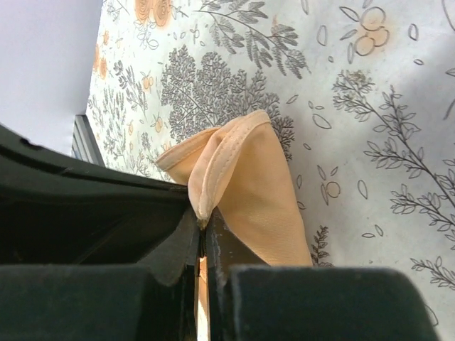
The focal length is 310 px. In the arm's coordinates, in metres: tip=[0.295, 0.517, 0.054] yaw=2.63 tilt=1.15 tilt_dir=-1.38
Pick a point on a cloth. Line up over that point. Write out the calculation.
Cloth: at (371, 76)
Spot straight below the gripper: (203, 211)
Gap right in the image ~ 0.055 m
Gap up in the image ~ 0.059 m
Image right, in the arm's axes = (cos(yaw), sin(yaw)) = (cos(2.63), sin(2.63)) = (-0.872, 0.490)
Image up, in the arm's axes = (-sin(yaw), cos(yaw)) = (-0.490, -0.872)
Move = gap right * image right + gap up * image up = 0.055 * (-0.872, 0.490) + 0.059 * (-0.490, -0.872) = (-0.077, -0.024) m
New position = tip + move = (0.295, 0.517) + (-0.077, -0.024) = (0.218, 0.493) m
Length of the move = sqrt((-0.077)**2 + (-0.024)**2) = 0.081 m
Lined up to begin with (within 0.02 m)? 0.081 >= 0.02, so no
